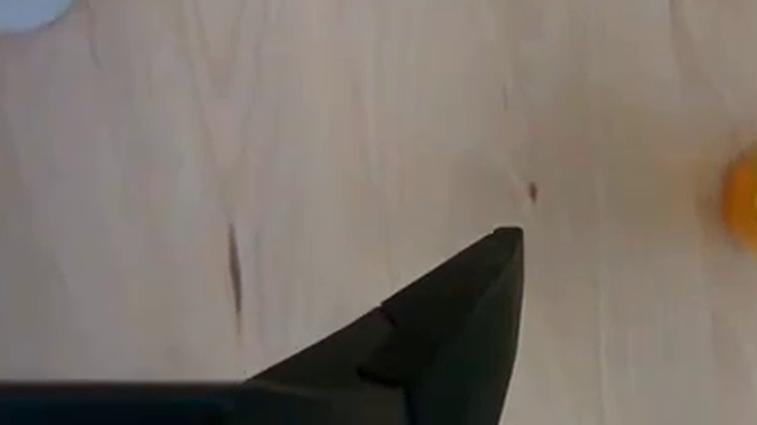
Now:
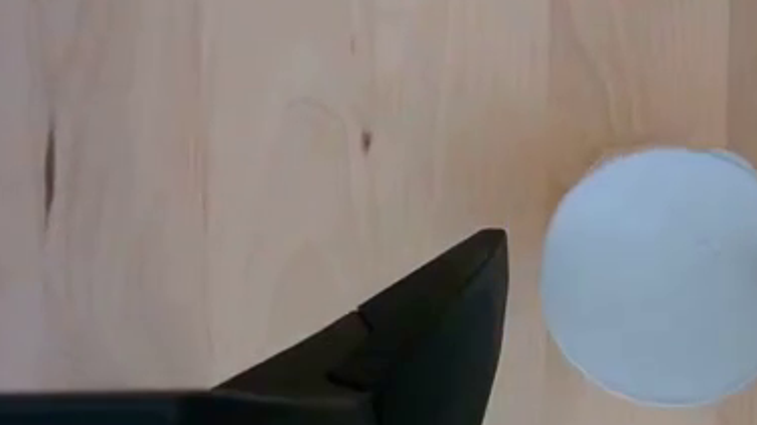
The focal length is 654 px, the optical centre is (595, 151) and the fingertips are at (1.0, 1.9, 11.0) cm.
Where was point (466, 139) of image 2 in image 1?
[619, 173]
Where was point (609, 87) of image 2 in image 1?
[732, 107]
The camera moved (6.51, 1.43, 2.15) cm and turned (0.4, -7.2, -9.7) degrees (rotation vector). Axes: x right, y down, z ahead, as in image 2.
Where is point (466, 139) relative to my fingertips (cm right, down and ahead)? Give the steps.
Match in image 1: (619, 173)
Lens distortion: small
With the camera's turn undone = (619, 173) rotated by (-0.4, 7.2, 9.7) degrees = (697, 189)
Shift in x = 697 - 466 = 231 px
Pixels from centre = 697 - 595 = 102 px
Depth = (focal length * move right - pixels from centre * move ahead) / shift = (654 * 6.51 - 102 * 2.15) / 231 = (4257.54 - 219.3) / 231 = 4038.24 / 231 = 17.5 cm
Right of the camera = (x - centre x) * depth / focal length = (466 - 595) * 17.5 / 654 = -3.5 cm
Down from the camera = (y - centre y) * depth / focal length = (139 - 151) * 17.5 / 654 = -0.3 cm
Offset = (right, down, depth) - fingertips = (-3.5, -0.3, 17.5) - (1.0, 1.9, 11.0) = (-4.5, -2.2, 6.5) cm
Between the fingers? no
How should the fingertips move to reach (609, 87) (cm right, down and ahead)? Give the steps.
Match in image 1: (732, 107)
Lens distortion: small
With the camera's turn undone = (732, 107) rotated by (-0.4, 7.2, 9.7) degrees = (825, 142)
Shift in x = 825 - 609 = 216 px
Pixels from centre = 825 - 595 = 230 px
Depth = (focal length * move right - pixels from centre * move ahead) / shift = (654 * 6.51 - 230 * 2.15) / 216 = (4257.54 - 494.5) / 216 = 3763.04 / 216 = 17.4 cm
Right of the camera = (x - centre x) * depth / focal length = (609 - 595) * 17.4 / 654 = 0.4 cm
Down from the camera = (y - centre y) * depth / focal length = (87 - 151) * 17.4 / 654 = -1.7 cm
Offset = (right, down, depth) - fingertips = (0.4, -1.7, 17.4) - (1.0, 1.9, 11.0) = (-0.6, -3.6, 6.4) cm
Between the fingers? no
